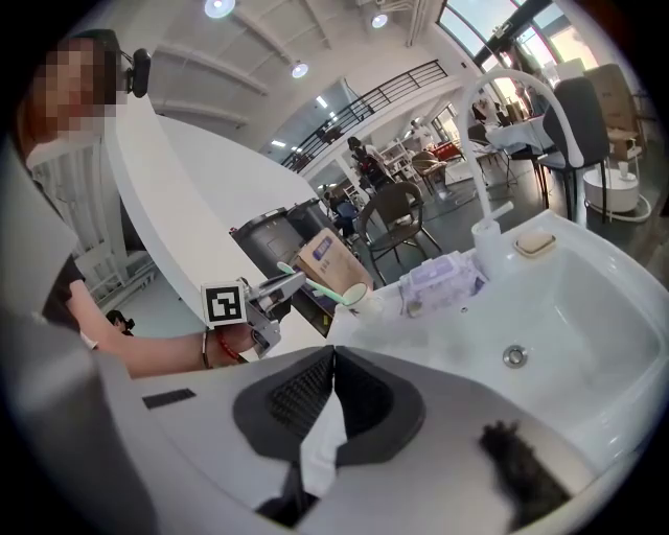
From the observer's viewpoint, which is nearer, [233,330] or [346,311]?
[233,330]

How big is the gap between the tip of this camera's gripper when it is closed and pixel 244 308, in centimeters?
18.1

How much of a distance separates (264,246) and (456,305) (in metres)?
0.958

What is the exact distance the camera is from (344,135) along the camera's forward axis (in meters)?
4.507

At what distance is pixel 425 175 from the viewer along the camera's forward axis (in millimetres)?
2262

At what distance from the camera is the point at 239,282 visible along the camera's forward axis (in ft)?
0.726

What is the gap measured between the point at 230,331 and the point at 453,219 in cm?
214.2

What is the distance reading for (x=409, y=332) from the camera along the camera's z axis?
12.04 inches

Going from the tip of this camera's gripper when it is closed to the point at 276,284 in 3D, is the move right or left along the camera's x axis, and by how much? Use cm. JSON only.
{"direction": "left", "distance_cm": 10.4}

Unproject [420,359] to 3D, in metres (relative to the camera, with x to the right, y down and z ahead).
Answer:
(0.151, 0.170, 0.243)

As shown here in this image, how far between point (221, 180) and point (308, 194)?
7.388ft

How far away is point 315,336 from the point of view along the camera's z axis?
0.693 m

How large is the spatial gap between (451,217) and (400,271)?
1.044 metres

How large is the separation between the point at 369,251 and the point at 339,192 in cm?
463.3

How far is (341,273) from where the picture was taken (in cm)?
108.4

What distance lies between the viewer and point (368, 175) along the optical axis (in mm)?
2122

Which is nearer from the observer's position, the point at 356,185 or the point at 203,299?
the point at 203,299

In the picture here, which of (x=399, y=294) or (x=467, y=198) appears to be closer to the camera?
(x=399, y=294)

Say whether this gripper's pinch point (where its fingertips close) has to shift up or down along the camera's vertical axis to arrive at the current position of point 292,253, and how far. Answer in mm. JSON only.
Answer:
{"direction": "up", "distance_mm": 146}

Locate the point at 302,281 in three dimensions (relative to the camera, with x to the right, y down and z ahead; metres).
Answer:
(-0.069, 0.029, 0.306)

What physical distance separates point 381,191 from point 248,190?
191.0 cm

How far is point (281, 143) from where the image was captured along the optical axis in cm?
442.0

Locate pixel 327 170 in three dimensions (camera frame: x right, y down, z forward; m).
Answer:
(-0.358, -3.484, 5.195)

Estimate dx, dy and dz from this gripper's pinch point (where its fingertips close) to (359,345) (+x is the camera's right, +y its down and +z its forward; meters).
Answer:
(0.059, 0.137, 0.248)

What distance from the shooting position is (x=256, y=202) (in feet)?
6.686

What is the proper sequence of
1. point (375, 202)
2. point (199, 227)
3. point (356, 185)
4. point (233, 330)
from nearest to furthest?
1. point (233, 330)
2. point (199, 227)
3. point (375, 202)
4. point (356, 185)

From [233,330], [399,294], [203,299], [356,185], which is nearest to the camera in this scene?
[203,299]
